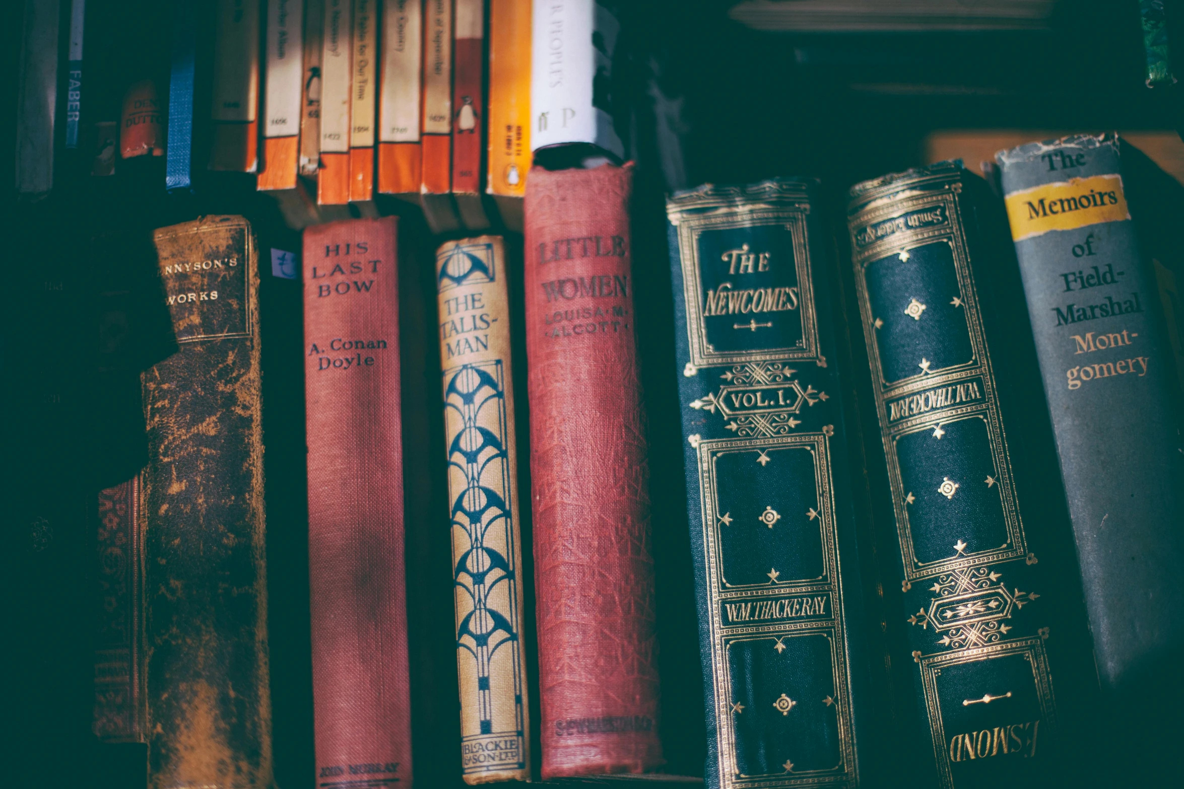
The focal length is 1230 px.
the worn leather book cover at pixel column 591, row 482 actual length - 190 millimeters
